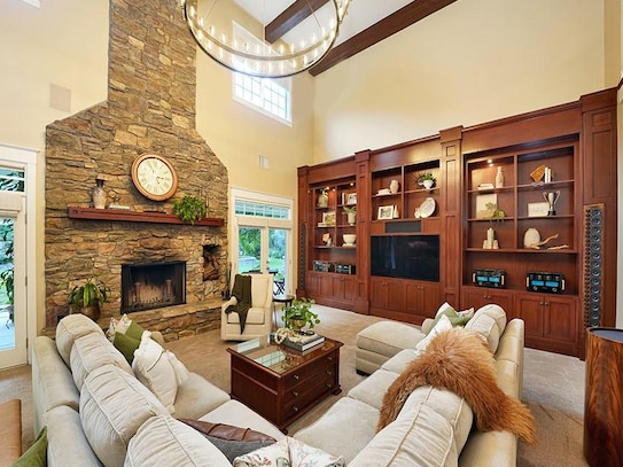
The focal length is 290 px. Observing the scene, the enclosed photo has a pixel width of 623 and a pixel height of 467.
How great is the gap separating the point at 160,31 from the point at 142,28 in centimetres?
26

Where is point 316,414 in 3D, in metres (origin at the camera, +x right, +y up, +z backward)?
(0.03, -1.46, -2.26)

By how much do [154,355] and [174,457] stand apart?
3.42ft

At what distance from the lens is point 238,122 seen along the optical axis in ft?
17.9

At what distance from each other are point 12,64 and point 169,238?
2577mm

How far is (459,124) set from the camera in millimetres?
4976

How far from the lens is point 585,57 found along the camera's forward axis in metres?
4.09

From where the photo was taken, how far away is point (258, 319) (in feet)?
12.7

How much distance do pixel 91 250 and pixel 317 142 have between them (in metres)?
5.12

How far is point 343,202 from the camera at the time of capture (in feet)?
20.9

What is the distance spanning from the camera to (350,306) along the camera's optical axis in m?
5.81

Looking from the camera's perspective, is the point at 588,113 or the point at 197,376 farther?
the point at 588,113

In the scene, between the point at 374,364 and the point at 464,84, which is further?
the point at 464,84

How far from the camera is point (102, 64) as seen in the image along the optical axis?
12.6 feet

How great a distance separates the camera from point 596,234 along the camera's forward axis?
3.65 m

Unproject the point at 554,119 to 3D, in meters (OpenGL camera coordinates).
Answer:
(3.15, 1.46, -4.05)

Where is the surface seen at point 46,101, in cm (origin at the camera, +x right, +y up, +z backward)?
(-320, 158, -336)

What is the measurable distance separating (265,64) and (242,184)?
6.79ft

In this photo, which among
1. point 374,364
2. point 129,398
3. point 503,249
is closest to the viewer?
point 129,398

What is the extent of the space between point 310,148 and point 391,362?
5611 millimetres

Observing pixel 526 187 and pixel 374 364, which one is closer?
pixel 374 364

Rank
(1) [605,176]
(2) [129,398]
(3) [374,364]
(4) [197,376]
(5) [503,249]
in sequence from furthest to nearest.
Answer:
1. (5) [503,249]
2. (1) [605,176]
3. (3) [374,364]
4. (4) [197,376]
5. (2) [129,398]

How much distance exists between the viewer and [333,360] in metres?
2.60
